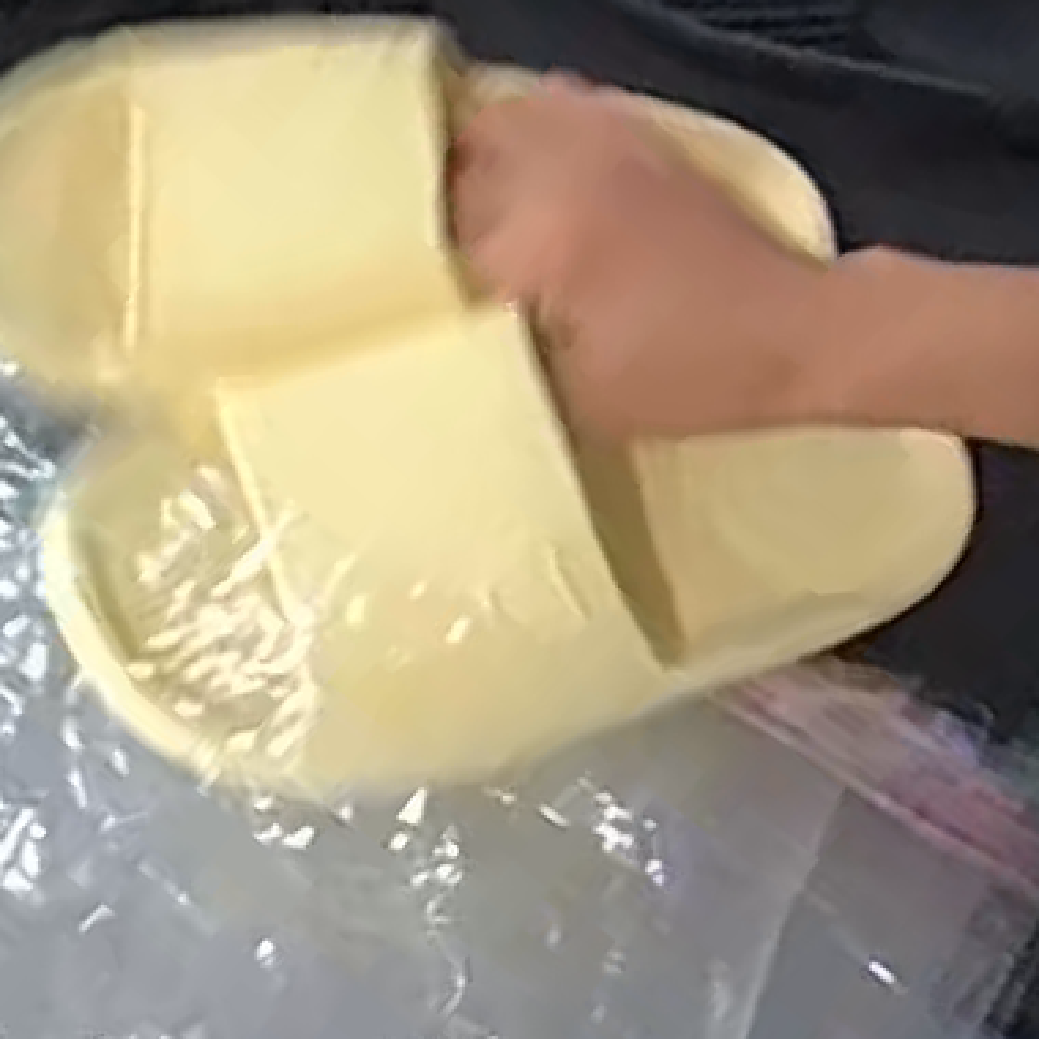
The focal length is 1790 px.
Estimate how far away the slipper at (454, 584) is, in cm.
45.1
